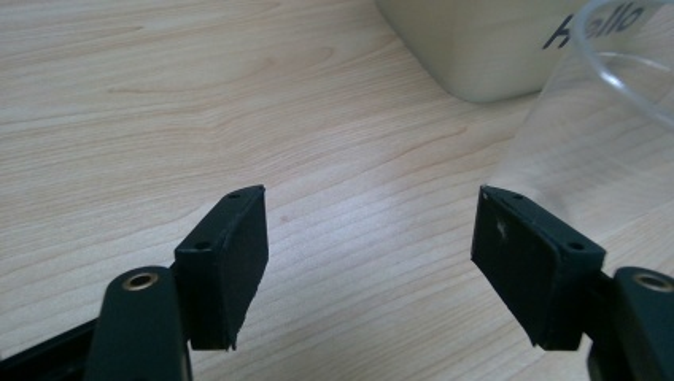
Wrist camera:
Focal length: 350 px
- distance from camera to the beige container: 19 centimeters
